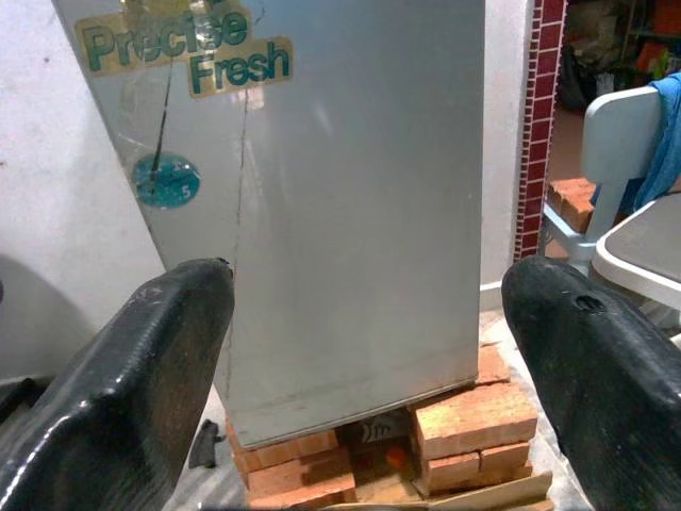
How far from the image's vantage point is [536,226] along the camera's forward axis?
3.580ft

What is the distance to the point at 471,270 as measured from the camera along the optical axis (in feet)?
2.16

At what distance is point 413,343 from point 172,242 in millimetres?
397

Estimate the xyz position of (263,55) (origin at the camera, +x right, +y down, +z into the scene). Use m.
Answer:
(-0.082, -0.204, 0.441)

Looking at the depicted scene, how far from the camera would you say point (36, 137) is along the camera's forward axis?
879 millimetres

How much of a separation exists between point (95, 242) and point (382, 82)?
2.702 feet

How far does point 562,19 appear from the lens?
88.2cm

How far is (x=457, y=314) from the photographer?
2.284 ft

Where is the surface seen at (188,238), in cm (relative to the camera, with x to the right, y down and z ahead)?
(-18.6, -1.9, 52.0)

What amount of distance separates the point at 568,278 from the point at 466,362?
72.4cm

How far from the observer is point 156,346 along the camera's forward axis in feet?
0.21

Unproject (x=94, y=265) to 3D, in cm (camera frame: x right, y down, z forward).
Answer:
(-59.6, 2.5, 102.9)

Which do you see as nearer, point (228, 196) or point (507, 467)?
point (228, 196)

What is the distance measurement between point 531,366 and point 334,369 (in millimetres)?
609

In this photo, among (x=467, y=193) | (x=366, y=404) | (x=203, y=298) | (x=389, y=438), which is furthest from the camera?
(x=389, y=438)

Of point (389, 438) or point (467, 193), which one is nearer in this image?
point (467, 193)

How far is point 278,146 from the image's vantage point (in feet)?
1.61

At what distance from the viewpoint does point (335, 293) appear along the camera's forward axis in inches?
23.86

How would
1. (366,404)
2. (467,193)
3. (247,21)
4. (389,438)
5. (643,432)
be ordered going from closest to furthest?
(643,432)
(247,21)
(467,193)
(366,404)
(389,438)

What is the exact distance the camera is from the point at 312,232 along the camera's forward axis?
554 millimetres

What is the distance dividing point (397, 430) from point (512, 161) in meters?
0.67

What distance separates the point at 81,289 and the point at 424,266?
2.861 feet

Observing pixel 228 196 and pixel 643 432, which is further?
pixel 228 196
